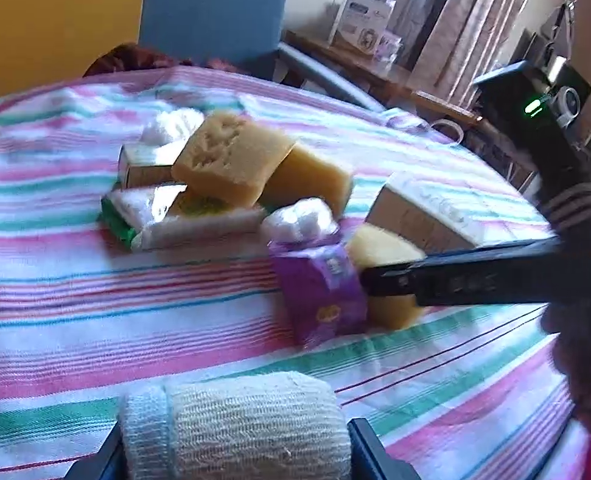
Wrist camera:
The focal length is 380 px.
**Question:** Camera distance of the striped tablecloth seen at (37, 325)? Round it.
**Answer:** roughly 6 inches

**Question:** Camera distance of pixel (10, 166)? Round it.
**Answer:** roughly 9 inches

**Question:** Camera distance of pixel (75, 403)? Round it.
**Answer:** roughly 5 inches

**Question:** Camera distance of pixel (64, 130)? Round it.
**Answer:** roughly 11 inches

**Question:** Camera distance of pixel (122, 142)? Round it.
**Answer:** roughly 12 inches

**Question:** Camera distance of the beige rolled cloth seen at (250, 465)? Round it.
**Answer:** roughly 3 inches

